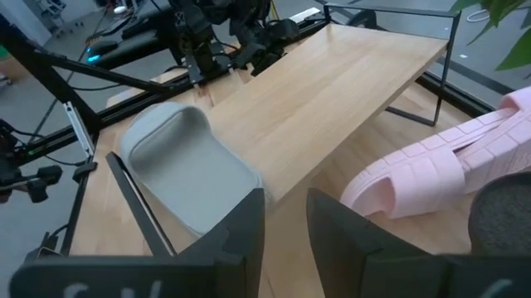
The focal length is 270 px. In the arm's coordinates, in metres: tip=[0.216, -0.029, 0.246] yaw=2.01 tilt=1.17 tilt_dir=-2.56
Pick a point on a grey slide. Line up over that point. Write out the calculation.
Grey slide: pixel (197, 178)
Spot straight below the gripper: (334, 288)
Error right in the picture ≈ -0.103 m
Error up in the picture ≈ 0.095 m
Picture right, in the arm's axes = (cos(yaw), sin(yaw)) = (cos(2.01), sin(2.01)) = (-0.425, 0.905)
Picture up, in the arm's axes = (-sin(yaw), cos(yaw)) = (-0.905, -0.425)
Move = error right × picture right + error up × picture up = -0.103 × (-0.425, 0.905) + 0.095 × (-0.905, -0.425) = (-0.042, -0.134) m
Target = tip + move = (0.216, -0.029) + (-0.042, -0.134) = (0.174, -0.163) m
Length of the move = √((-0.042)² + (-0.134)²) = 0.140 m
Lined up to begin with (within 0.02 m)? 0.140 ≥ 0.02, so no
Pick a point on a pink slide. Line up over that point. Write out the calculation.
Pink slide: pixel (440, 169)
Spot straight below the gripper: (334, 288)
Error right in the picture ≈ 0.123 m
Error up in the picture ≈ 0.116 m
Picture right, in the arm's axes = (cos(yaw), sin(yaw)) = (cos(2.01), sin(2.01)) = (-0.425, 0.905)
Picture up, in the arm's axes = (-sin(yaw), cos(yaw)) = (-0.905, -0.425)
Move = error right × picture right + error up × picture up = 0.123 × (-0.425, 0.905) + 0.116 × (-0.905, -0.425) = (-0.157, 0.062) m
Target = tip + move = (0.216, -0.029) + (-0.157, 0.062) = (0.059, 0.033) m
Length of the move = √((-0.157)² + 0.062²) = 0.169 m
Lined up to begin with (within 0.02 m)? 0.169 ≥ 0.02, so no
